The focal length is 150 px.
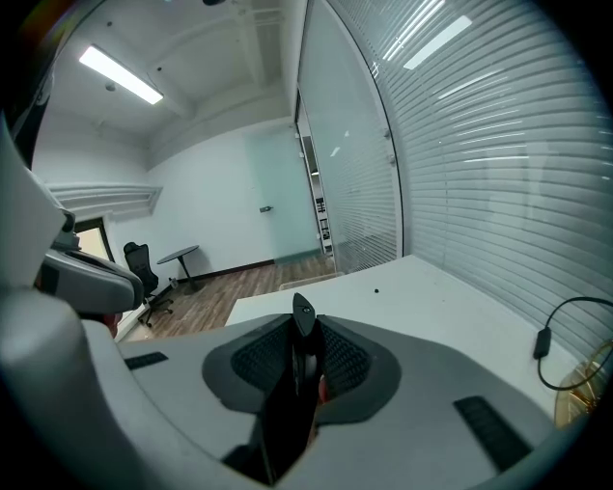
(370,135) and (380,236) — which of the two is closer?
(370,135)

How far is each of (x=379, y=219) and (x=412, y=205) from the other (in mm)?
220

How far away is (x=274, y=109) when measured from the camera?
1.96 metres

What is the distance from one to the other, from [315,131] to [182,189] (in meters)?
2.61

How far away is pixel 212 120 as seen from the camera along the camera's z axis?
6.217 ft

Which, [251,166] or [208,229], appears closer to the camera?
[251,166]

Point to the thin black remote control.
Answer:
(291, 422)

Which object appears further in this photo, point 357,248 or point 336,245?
point 336,245

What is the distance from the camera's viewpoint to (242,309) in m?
0.38

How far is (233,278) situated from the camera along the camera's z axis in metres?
2.48

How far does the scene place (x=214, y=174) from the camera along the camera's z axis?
2.17 metres

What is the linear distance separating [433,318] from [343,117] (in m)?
0.95

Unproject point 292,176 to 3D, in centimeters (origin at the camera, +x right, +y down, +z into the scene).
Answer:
(-22.8, -114.5, 231.7)

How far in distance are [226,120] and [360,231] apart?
9.733 feet

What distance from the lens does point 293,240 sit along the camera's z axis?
2.63m

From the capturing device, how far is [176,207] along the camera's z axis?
7.357 feet

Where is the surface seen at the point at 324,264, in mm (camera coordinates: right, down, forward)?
(297, 321, 2339)

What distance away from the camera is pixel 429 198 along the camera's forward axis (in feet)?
1.14
